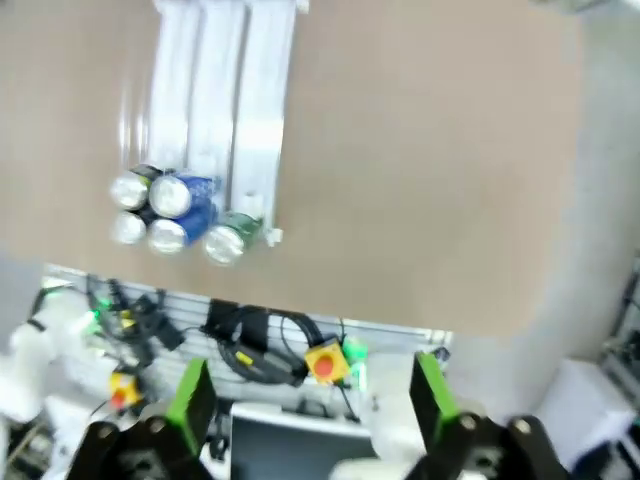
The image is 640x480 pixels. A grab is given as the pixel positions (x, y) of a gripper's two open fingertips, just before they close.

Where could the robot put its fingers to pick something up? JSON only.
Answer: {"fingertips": [[211, 217], [248, 257]]}

